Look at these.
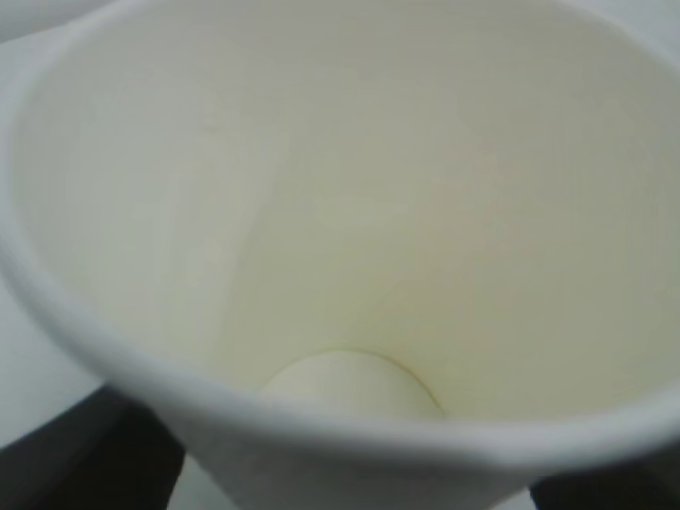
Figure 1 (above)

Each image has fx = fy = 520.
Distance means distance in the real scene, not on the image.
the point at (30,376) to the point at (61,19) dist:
268 millimeters
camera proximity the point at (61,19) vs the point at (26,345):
the point at (26,345)
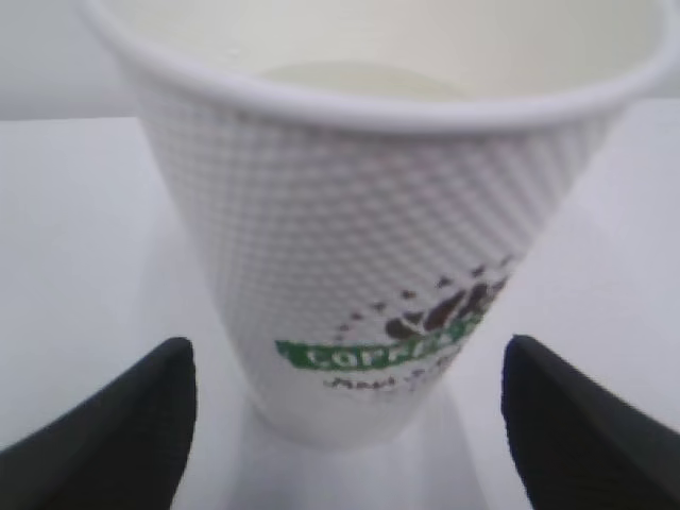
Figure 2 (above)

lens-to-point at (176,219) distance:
207 millimeters
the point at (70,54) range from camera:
254 millimeters
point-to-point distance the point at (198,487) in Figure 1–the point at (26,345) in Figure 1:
73 millimeters
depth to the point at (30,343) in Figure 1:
166 millimeters
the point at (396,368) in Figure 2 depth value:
105 millimeters
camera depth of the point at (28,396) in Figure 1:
154 millimeters
